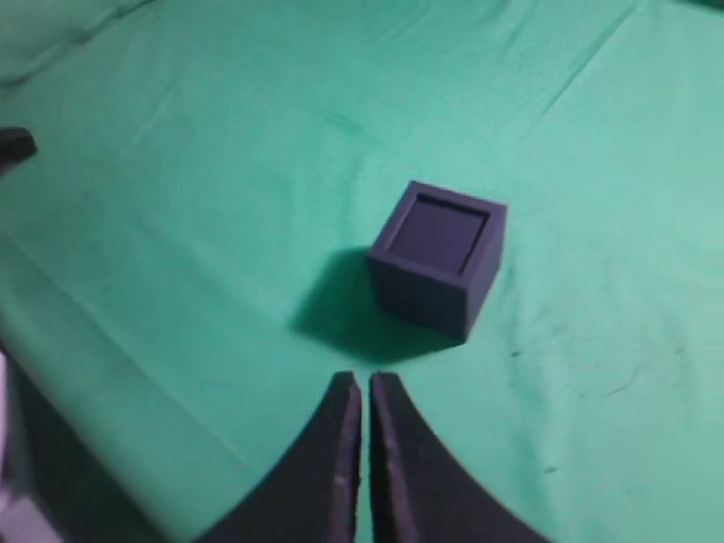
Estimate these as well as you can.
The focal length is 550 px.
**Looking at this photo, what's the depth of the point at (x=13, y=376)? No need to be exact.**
49 cm.

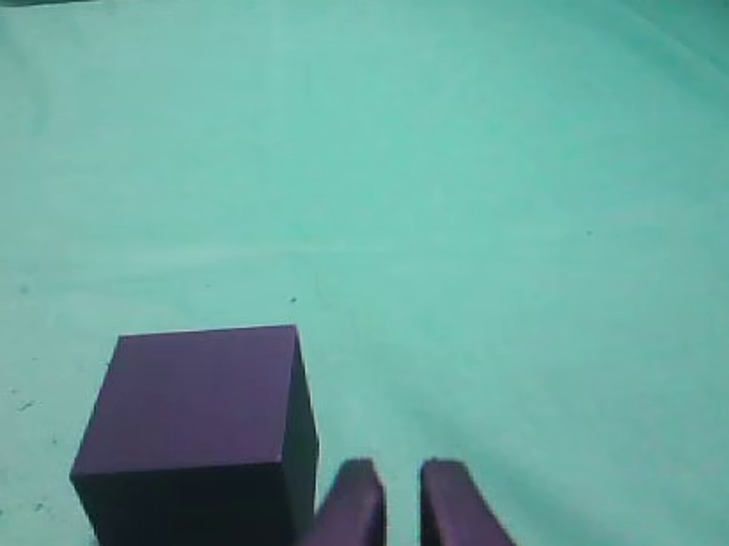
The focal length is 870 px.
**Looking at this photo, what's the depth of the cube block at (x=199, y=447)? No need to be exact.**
23 cm.

